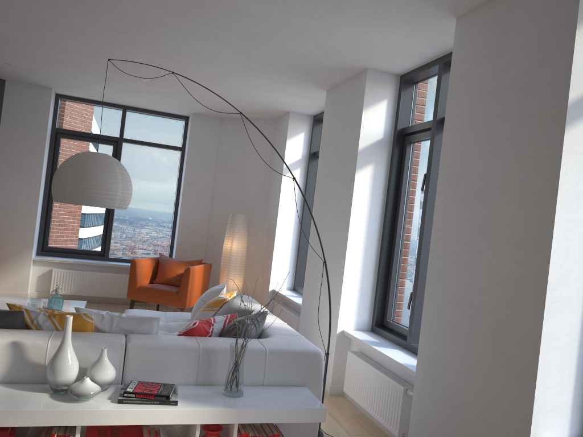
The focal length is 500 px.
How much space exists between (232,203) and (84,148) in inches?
94.9

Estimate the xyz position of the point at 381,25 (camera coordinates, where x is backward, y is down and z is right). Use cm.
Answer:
(-362, -139, 65)

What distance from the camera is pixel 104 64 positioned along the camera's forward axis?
5533mm

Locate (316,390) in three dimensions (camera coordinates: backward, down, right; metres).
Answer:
(-3.22, 1.10, 0.16)

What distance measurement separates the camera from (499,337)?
2.67m

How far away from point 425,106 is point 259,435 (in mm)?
3080

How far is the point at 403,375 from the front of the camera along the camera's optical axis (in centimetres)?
375

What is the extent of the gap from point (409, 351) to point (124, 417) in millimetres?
2333

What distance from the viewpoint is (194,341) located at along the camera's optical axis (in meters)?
3.11

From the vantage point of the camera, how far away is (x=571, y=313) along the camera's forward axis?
8.07 feet

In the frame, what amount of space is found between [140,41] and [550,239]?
3813mm

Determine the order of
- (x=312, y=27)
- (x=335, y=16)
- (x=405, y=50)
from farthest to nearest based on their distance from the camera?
(x=405, y=50), (x=312, y=27), (x=335, y=16)

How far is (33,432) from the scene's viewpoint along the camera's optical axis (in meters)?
2.70

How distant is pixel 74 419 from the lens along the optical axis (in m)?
2.44

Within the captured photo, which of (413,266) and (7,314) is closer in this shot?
(7,314)

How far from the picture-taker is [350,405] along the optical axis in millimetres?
4384

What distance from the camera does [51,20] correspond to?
14.2 feet

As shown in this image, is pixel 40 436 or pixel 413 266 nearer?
pixel 40 436

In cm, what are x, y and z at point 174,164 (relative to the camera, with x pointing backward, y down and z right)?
(-811, -86, -188)

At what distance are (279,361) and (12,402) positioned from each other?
1456mm

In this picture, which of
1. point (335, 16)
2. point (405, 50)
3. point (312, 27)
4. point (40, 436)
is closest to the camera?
point (40, 436)

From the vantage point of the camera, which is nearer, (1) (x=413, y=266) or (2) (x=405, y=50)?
(2) (x=405, y=50)

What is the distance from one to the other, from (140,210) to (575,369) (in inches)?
265
